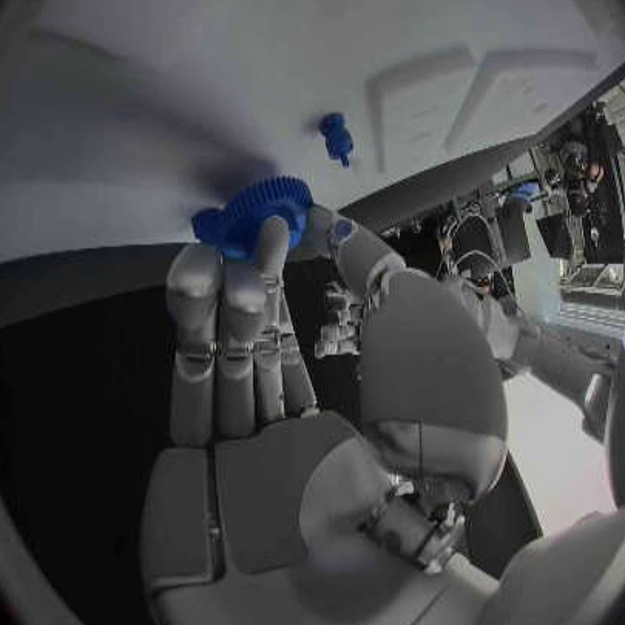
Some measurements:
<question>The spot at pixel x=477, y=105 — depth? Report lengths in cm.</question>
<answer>Around 8.3 centimetres</answer>
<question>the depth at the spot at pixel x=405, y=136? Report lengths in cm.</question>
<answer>Around 11.5 centimetres</answer>
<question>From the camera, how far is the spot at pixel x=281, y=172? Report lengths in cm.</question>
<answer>Around 12.1 centimetres</answer>
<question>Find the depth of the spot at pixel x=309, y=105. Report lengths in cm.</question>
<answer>Around 7.1 centimetres</answer>
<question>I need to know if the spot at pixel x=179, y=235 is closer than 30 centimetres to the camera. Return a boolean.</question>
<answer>True</answer>
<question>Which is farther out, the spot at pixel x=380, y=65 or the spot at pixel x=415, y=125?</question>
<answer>The spot at pixel x=415, y=125</answer>
